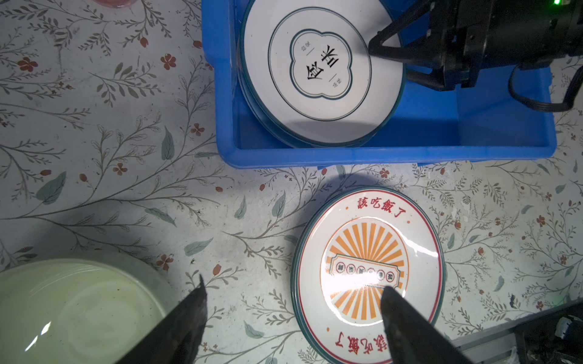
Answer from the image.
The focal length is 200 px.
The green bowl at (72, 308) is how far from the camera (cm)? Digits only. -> 19.8
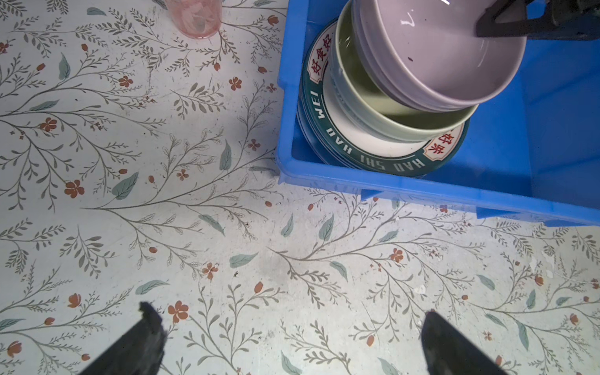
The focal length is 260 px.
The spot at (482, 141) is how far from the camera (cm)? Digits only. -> 36.7
